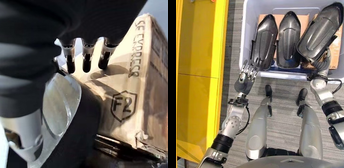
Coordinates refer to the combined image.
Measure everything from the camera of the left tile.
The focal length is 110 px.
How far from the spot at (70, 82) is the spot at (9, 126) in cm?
8.7 cm.
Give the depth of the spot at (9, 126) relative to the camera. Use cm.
6.7 cm.
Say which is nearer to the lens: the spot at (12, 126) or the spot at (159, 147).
The spot at (12, 126).
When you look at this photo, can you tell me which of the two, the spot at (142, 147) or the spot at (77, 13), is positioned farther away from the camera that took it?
The spot at (142, 147).
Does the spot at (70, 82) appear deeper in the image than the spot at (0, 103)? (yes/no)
Yes.
